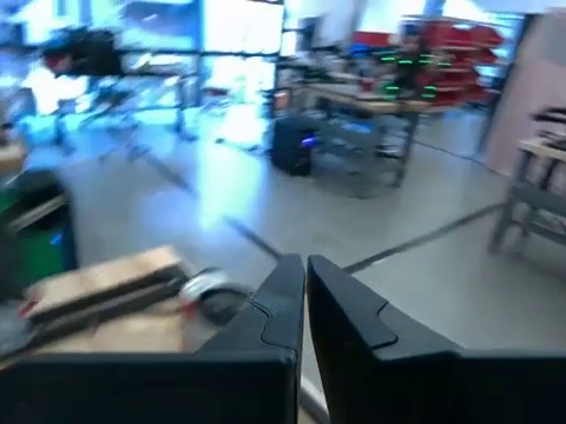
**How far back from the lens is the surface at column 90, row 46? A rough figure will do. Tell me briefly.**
Around 13 ft.

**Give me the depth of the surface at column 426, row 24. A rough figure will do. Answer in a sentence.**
I'd estimate 12 ft.

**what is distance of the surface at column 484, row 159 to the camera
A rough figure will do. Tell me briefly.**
About 15 ft from the camera.

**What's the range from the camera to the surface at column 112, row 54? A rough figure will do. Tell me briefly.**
Looks like 13 ft.

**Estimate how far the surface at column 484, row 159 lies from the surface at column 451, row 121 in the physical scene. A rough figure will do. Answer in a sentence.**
My estimate is 5 ft.

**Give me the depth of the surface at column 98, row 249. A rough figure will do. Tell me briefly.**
Roughly 8 ft.

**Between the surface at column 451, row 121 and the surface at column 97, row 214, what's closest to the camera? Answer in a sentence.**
The surface at column 97, row 214 is in front.

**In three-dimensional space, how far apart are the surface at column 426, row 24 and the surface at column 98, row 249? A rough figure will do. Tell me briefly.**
Approximately 11 ft.

